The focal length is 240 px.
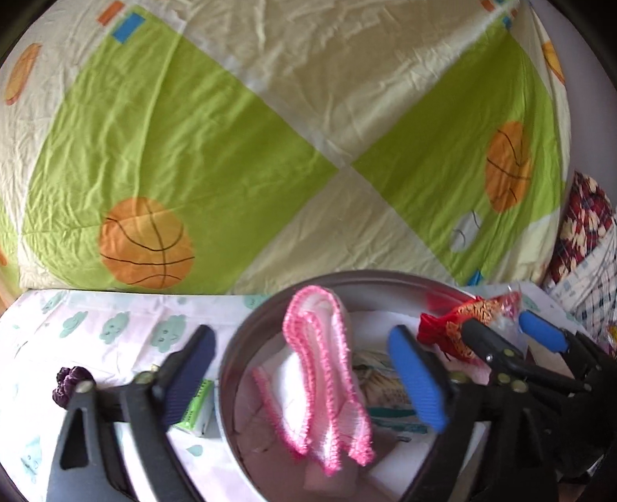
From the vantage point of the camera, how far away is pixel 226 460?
0.122m

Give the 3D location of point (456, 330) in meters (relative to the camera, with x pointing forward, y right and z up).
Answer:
(0.193, 0.145, -0.075)

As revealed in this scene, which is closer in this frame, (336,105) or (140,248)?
(336,105)

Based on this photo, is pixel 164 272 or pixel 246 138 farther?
pixel 164 272

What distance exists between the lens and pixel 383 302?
0.285m

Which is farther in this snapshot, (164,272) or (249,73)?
(164,272)

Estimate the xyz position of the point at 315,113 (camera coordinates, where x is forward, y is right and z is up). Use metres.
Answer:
(0.216, 0.008, 0.141)

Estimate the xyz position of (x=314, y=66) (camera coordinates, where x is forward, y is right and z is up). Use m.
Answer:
(0.191, 0.008, 0.187)

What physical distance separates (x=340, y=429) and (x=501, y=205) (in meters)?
0.407

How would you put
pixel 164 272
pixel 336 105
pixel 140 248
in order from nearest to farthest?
1. pixel 336 105
2. pixel 140 248
3. pixel 164 272

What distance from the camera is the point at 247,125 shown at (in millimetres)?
209

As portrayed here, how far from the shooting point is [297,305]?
12.3cm

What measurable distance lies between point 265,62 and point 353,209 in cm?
20.0

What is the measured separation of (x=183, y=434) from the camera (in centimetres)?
13.5

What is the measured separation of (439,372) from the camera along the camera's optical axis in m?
0.074

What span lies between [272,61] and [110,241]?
28.7 cm

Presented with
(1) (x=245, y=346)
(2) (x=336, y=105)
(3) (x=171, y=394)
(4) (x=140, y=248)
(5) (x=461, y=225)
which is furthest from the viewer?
(5) (x=461, y=225)

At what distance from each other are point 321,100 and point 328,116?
0.019 metres

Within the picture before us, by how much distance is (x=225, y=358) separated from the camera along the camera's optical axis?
145mm

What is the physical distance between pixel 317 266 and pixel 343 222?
0.071 meters

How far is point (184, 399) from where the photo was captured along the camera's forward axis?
7.0 cm

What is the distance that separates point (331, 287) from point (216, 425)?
0.599 ft

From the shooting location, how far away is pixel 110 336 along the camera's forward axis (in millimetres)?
219
